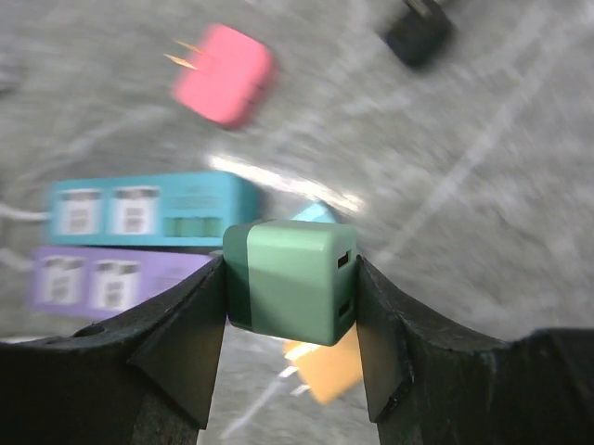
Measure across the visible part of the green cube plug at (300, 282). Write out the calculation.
True span ≈ 4.7 cm
Edge pixels: (227, 280), (354, 284)
Span in pixels = √((354 - 227)² + (284 - 280)²) = 127 px
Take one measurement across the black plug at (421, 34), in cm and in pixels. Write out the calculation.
True span ≈ 3.0 cm
Edge pixels: (400, 18), (440, 48)
Span in pixels = √((440 - 400)² + (48 - 18)²) = 50 px
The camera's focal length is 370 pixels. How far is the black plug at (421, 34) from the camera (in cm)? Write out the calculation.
Depth = focal length × true span / span in pixels = 370 × 3.0 / 50 = 22.2 cm
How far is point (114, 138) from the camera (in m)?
0.303
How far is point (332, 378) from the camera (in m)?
0.203
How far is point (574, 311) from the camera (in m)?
0.196
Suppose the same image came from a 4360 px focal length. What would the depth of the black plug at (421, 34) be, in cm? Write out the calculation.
Depth = focal length × true span / span in pixels = 4360 × 3.0 / 50 = 261.6 cm
